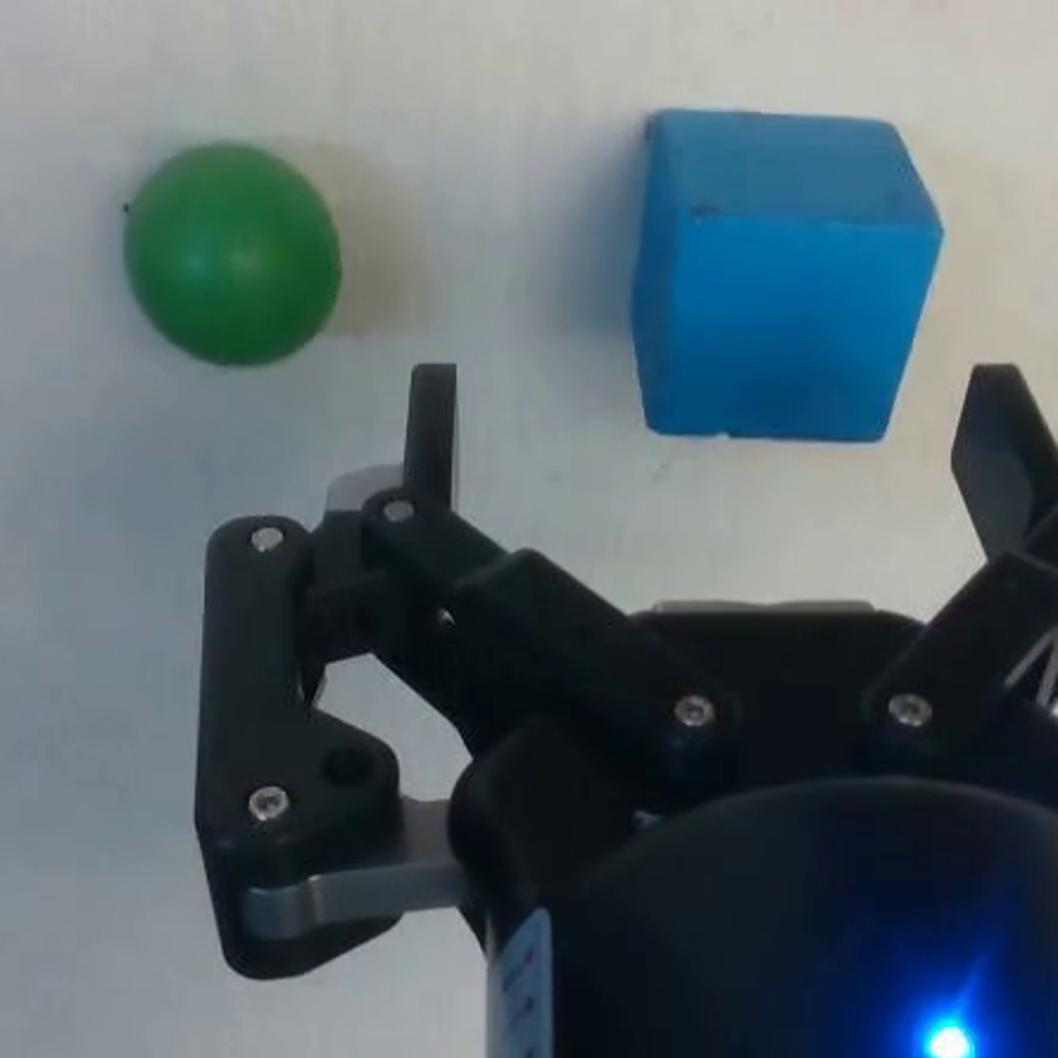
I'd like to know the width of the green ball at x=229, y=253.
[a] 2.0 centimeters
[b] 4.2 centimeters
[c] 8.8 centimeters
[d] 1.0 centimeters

[b]

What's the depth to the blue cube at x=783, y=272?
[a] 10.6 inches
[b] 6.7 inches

[a]

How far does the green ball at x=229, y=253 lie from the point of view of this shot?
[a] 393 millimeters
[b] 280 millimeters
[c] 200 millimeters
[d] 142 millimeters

[b]

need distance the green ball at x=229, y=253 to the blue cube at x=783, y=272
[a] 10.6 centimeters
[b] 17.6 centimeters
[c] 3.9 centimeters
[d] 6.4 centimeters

[a]

